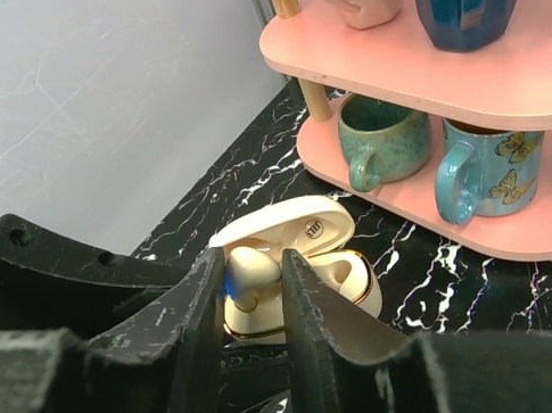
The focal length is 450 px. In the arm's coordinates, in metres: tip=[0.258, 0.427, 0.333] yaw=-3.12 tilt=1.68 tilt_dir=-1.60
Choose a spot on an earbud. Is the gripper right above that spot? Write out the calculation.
Earbud: at (253, 270)
Where the gripper would land: (250, 259)
Error right in the picture ≈ 0.002 m
Error up in the picture ≈ -0.006 m
Picture right, in the arm's axes = (cos(yaw), sin(yaw)) = (cos(-3.12), sin(-3.12)) = (-1.000, -0.022)
Picture up, in the arm's axes = (-sin(yaw), cos(yaw)) = (0.022, -1.000)
Move = error right × picture right + error up × picture up = 0.002 × (-1.000, -0.022) + (-0.006) × (0.022, -1.000) = (-0.002, 0.006) m
Target = tip + move = (0.258, 0.427) + (-0.002, 0.006) = (0.256, 0.433) m
Length of the move = √((-0.002)² + 0.006²) = 0.006 m
Lined up (within 0.02 m)? 0.006 < 0.02, so yes
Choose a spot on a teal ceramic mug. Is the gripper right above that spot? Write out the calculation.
Teal ceramic mug: at (386, 139)
Where the gripper would land: (250, 259)
Error right in the picture ≈ 0.072 m
Error up in the picture ≈ 0.296 m
Picture right, in the arm's axes = (cos(yaw), sin(yaw)) = (cos(-3.12), sin(-3.12)) = (-1.000, -0.022)
Picture up, in the arm's axes = (-sin(yaw), cos(yaw)) = (0.022, -1.000)
Move = error right × picture right + error up × picture up = 0.072 × (-1.000, -0.022) + 0.296 × (0.022, -1.000) = (-0.065, -0.298) m
Target = tip + move = (0.258, 0.427) + (-0.065, -0.298) = (0.193, 0.129) m
Length of the move = √((-0.065)² + (-0.298)²) = 0.305 m
Lined up (within 0.02 m)? 0.305 ≥ 0.02, so no
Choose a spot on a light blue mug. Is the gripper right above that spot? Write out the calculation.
Light blue mug: at (487, 174)
Where the gripper would land: (250, 259)
Error right in the picture ≈ 0.146 m
Error up in the picture ≈ 0.217 m
Picture right, in the arm's axes = (cos(yaw), sin(yaw)) = (cos(-3.12), sin(-3.12)) = (-1.000, -0.022)
Picture up, in the arm's axes = (-sin(yaw), cos(yaw)) = (0.022, -1.000)
Move = error right × picture right + error up × picture up = 0.146 × (-1.000, -0.022) + 0.217 × (0.022, -1.000) = (-0.141, -0.220) m
Target = tip + move = (0.258, 0.427) + (-0.141, -0.220) = (0.117, 0.207) m
Length of the move = √((-0.141)² + (-0.220)²) = 0.261 m
Lined up (within 0.02 m)? 0.261 ≥ 0.02, so no
